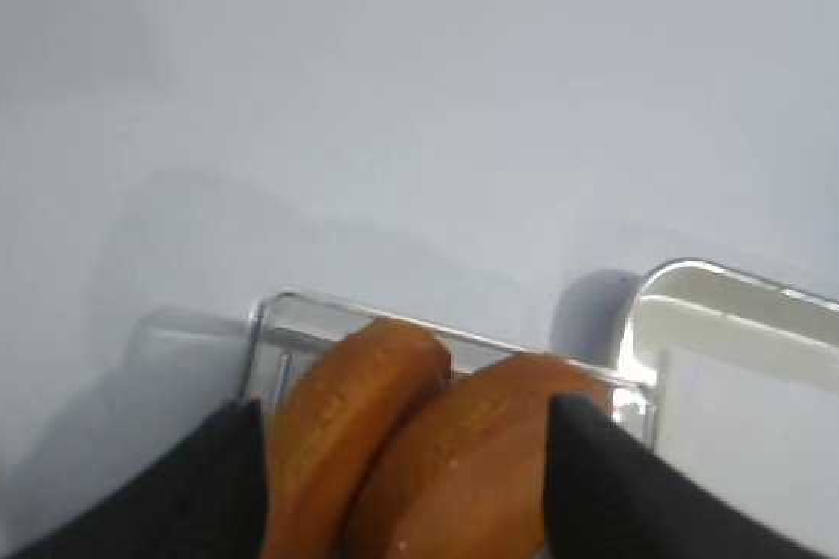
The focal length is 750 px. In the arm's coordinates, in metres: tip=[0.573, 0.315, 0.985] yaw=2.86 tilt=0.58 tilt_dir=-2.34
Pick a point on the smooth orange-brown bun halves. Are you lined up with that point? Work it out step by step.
Smooth orange-brown bun halves: pixel (411, 487)
Going straight down, the gripper lands at: (328, 456)
Gap right in the picture ≈ 0.026 m
Gap up in the picture ≈ -0.009 m
Picture right, in the arm's axes = (cos(yaw), sin(yaw)) = (cos(2.86), sin(2.86)) = (-0.961, 0.278)
Picture up, in the arm's axes = (-sin(yaw), cos(yaw)) = (-0.278, -0.961)
Move = gap right × picture right + gap up × picture up = 0.026 × (-0.961, 0.278) + (-0.009) × (-0.278, -0.961) = (-0.022, 0.016) m
New position = tip + move = (0.573, 0.315) + (-0.022, 0.016) = (0.551, 0.331) m
Distance to move = √((-0.022)² + 0.016²) = 0.027 m
Lined up (within 0.02 m)? 0.027 ≥ 0.02, so no
